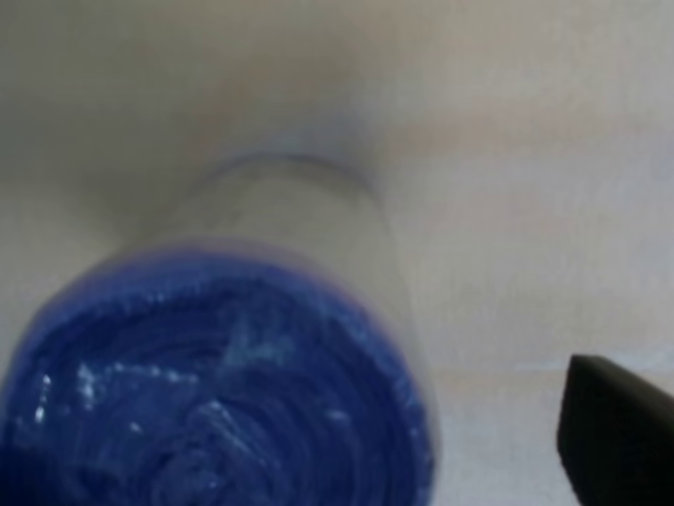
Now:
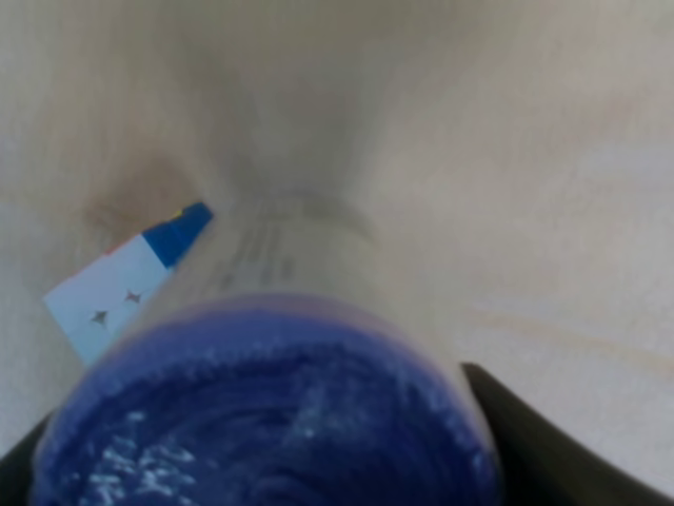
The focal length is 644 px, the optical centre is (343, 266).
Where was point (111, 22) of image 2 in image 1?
out of view
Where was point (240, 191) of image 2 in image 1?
out of view
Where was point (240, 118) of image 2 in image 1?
out of view
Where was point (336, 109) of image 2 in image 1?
out of view
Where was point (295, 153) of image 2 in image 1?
out of view
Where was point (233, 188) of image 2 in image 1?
out of view
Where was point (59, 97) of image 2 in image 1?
out of view
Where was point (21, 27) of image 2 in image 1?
out of view
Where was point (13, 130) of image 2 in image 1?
out of view
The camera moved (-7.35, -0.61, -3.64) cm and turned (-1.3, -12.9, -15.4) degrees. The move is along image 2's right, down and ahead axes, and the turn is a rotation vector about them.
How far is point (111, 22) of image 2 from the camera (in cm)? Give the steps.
Match in image 1: out of view, so can't triangulate
Depth by eye: about 29.9 cm
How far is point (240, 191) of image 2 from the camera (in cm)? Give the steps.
Match in image 1: out of view, so can't triangulate
Depth by eye: about 30.0 cm
